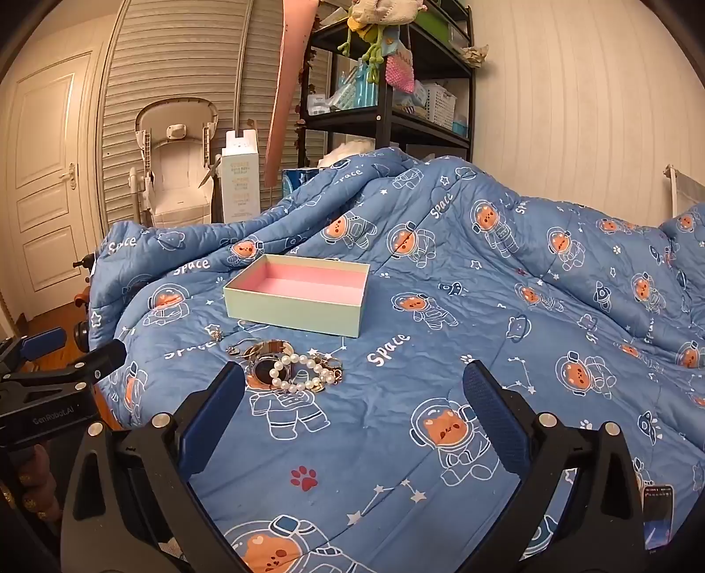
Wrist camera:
The box at (300,300) is how far from the camera (millimetres)?

346

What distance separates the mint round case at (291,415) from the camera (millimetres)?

Not in this picture.

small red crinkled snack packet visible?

No.

Based on this photo, what's the distance between the surface at (275,389) and the surface at (208,326) (millimetres)?

155

